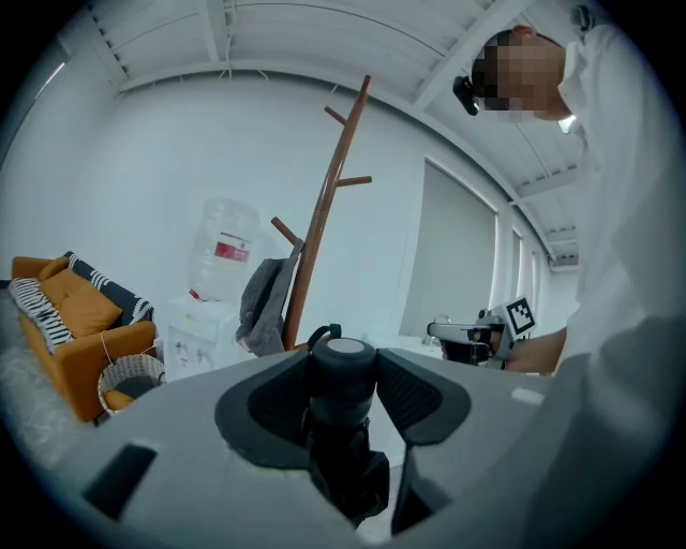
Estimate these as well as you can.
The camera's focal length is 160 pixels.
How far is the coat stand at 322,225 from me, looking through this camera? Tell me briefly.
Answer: Roughly 33.4 centimetres from the viewpoint.
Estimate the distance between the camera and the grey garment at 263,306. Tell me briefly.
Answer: The camera is 28.3 centimetres from the grey garment at 263,306.
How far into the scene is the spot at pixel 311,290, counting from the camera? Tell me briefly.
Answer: Roughly 92.4 centimetres from the viewpoint.
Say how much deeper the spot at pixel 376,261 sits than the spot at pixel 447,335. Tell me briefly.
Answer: by 80.2 centimetres
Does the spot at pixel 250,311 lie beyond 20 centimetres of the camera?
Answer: Yes.
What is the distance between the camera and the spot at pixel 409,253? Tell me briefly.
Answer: 112.1 centimetres from the camera.
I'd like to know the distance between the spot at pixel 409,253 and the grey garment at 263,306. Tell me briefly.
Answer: Roughly 106.9 centimetres.
